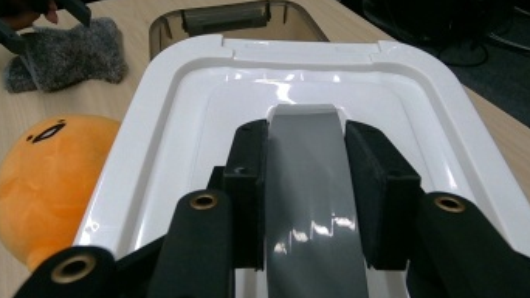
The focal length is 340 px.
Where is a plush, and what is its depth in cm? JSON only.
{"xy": [51, 165], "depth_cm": 25.2}
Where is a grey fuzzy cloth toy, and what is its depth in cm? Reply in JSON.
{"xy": [73, 56], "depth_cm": 44.8}
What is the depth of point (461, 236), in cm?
5.8
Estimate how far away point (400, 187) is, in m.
0.07
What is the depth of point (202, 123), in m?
0.16
